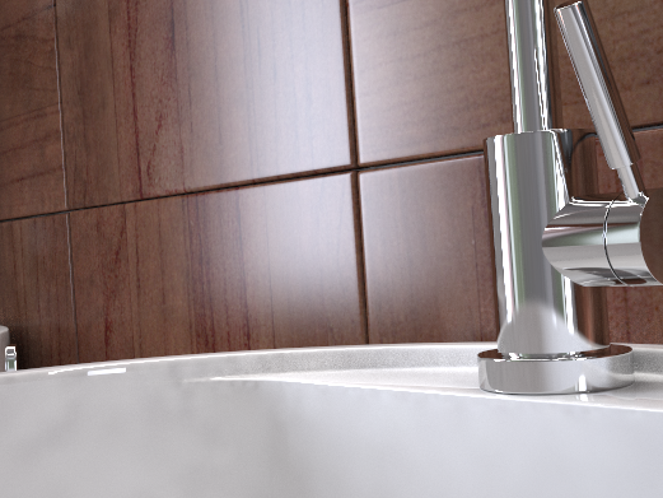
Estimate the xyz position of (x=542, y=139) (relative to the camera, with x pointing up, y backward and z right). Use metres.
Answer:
(0.04, -0.42, 0.08)

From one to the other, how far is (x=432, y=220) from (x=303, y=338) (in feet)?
0.39

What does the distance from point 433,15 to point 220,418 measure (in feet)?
0.70

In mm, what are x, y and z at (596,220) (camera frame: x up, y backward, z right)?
(10, -402, 92)

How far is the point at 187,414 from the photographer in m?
0.52

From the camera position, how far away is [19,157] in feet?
2.89

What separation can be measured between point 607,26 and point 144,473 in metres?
0.28

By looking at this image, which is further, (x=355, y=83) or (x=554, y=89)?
(x=355, y=83)

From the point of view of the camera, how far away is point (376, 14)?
57 centimetres

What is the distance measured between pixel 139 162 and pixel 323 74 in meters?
0.19

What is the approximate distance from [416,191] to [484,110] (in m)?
0.06

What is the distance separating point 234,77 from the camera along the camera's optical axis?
66cm

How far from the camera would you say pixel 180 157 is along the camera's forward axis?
2.32ft

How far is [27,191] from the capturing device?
2.87 ft

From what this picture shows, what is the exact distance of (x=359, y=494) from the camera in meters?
0.47

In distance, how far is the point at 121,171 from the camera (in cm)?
76

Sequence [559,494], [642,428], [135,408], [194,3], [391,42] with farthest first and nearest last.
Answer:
[194,3]
[391,42]
[135,408]
[559,494]
[642,428]

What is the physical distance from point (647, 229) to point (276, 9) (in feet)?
0.99

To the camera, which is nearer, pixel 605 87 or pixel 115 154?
pixel 605 87

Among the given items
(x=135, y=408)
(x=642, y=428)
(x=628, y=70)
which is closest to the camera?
(x=642, y=428)

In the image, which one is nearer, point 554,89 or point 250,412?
point 554,89

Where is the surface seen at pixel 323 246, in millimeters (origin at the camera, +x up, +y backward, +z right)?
(1, -608, -4)

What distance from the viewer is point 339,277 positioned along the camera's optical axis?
23.6 inches
